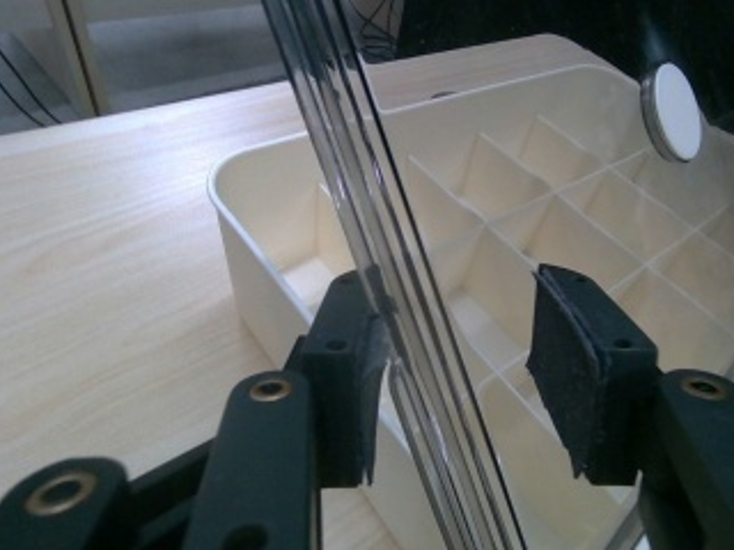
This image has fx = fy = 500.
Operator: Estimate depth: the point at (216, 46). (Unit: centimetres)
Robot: It's about 177.9 centimetres away.
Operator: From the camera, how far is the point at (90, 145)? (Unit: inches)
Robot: I'd estimate 12.4 inches.
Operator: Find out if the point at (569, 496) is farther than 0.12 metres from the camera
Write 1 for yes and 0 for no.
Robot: 1
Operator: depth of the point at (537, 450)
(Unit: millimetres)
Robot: 191 millimetres, roughly.
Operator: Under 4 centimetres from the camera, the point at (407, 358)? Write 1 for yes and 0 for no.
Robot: 0
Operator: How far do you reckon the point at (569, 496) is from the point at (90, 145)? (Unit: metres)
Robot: They're about 0.322 metres apart.
